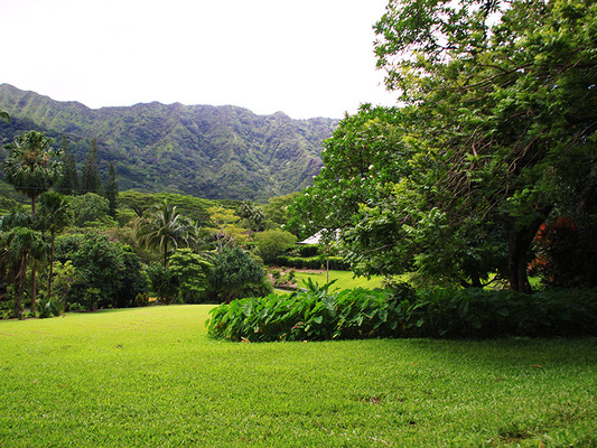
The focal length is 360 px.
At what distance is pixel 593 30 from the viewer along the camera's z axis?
138 inches

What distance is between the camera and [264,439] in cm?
235

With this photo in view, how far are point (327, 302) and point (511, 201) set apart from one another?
2.82 meters

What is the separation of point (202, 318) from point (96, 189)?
2070 inches

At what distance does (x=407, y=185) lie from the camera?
16.2 feet

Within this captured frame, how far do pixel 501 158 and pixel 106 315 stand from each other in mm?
16230

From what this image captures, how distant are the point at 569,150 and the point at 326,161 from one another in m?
5.35

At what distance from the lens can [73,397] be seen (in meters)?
3.10

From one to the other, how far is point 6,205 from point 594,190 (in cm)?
5806

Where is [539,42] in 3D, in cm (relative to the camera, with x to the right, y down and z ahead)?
(260, -196, 393)

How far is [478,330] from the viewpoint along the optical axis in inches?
202

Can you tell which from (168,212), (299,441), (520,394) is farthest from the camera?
(168,212)

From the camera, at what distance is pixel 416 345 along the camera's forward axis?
4612 millimetres

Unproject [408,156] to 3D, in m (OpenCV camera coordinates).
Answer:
(1.88, -1.16, 6.20)

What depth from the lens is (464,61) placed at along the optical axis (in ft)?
16.5

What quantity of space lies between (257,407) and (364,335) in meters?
2.83

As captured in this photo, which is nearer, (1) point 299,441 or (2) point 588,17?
(1) point 299,441

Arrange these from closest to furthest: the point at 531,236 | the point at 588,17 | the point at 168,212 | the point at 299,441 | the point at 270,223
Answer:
1. the point at 299,441
2. the point at 588,17
3. the point at 531,236
4. the point at 168,212
5. the point at 270,223

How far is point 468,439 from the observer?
2261 millimetres

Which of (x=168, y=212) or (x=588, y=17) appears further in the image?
(x=168, y=212)

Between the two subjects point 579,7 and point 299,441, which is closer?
point 299,441

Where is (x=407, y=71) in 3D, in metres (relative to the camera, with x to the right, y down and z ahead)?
(1.68, -2.37, 5.61)

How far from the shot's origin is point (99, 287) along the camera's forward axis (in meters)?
23.2
